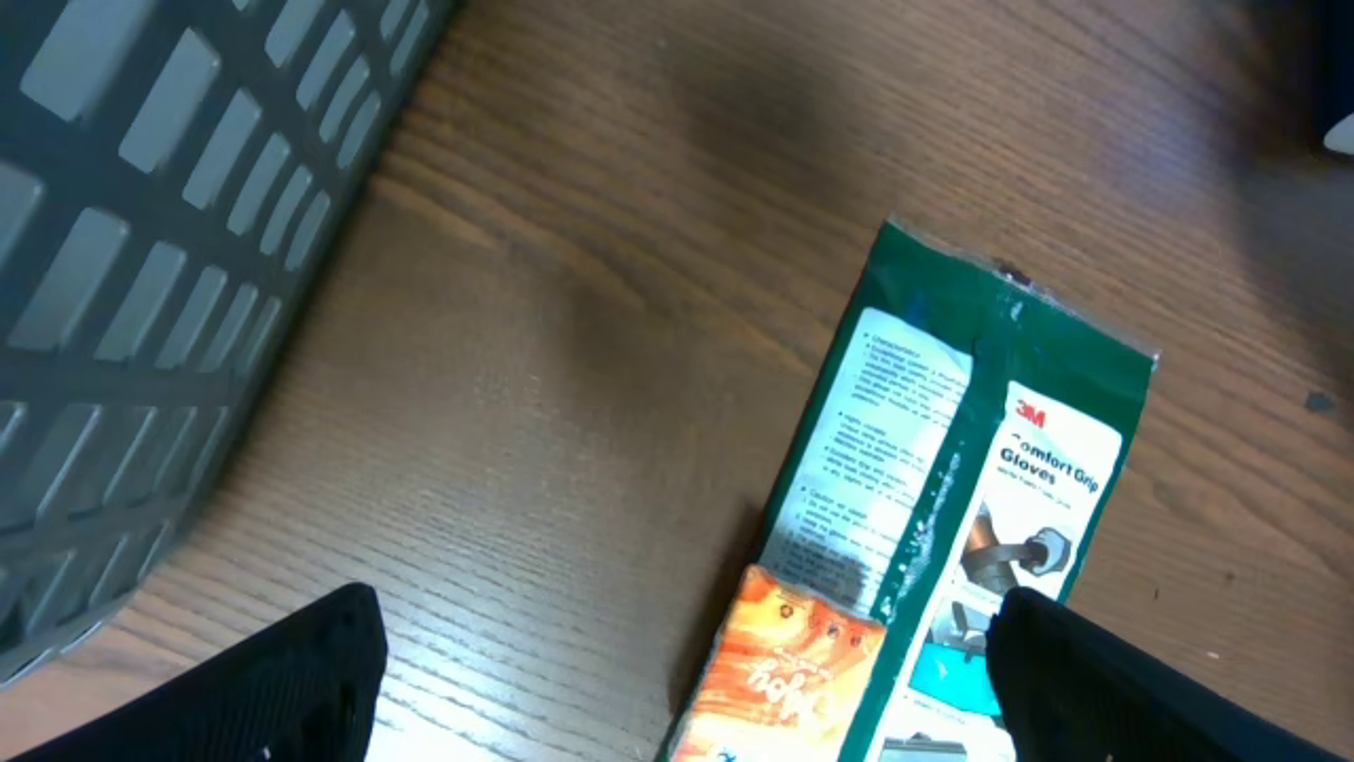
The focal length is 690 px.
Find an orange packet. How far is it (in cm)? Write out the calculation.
Pixel: (796, 648)
Edges: (709, 661), (850, 720)
Apparent span = √((850 − 709)² + (720 − 661)²) = 153 px
Actual span ≈ 5.2 cm
Distance from the camera = focal length × actual span ÷ apparent span = 690 × 5.2 ÷ 153 = 23.5 cm
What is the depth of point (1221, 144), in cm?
32.9
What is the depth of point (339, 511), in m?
0.255
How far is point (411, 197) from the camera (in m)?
0.270
